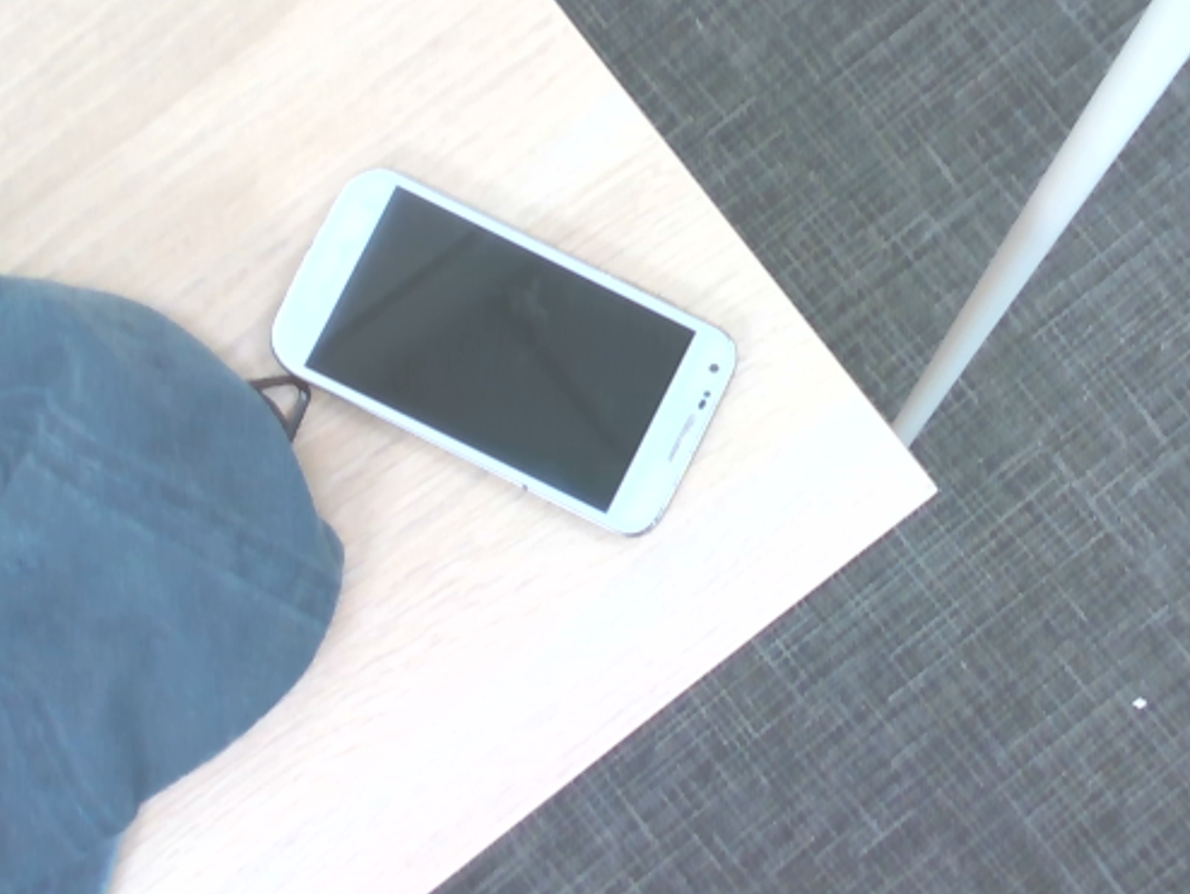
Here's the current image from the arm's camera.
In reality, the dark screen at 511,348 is 5.9 centimeters wide.
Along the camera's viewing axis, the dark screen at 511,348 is 43.2 centimeters out.
